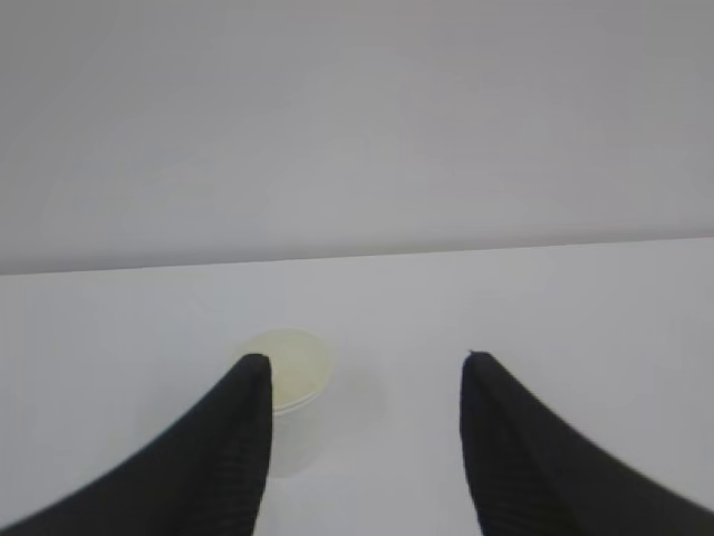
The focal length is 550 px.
Checking: how far is the paper cup near (x=293, y=384) from point (x=83, y=35)?
Approximately 33.2 cm
the depth at the paper cup near (x=293, y=384)?
Approximately 36.2 cm
Quick one: depth of point (x=553, y=114)?
Approximately 56.5 cm
Would you say point (x=471, y=218) lies more than 93 cm from where the camera is?
No
What's the depth of point (x=667, y=287) in this frame?
Approximately 60.5 cm
How much farther off is point (x=509, y=390) than point (x=575, y=517)?
Approximately 3.2 cm
